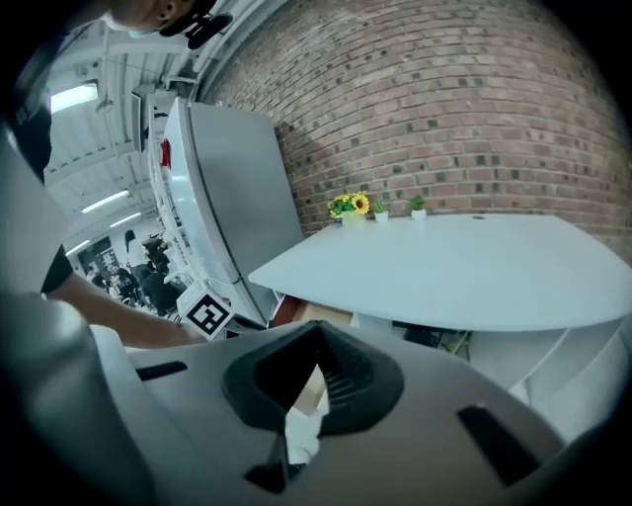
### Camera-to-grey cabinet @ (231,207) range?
22.3 inches

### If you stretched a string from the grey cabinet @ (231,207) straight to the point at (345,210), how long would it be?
19.8 inches

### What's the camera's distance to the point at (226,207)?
21.6 inches

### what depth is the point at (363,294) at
10.2 inches

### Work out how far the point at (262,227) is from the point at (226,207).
7.8 inches

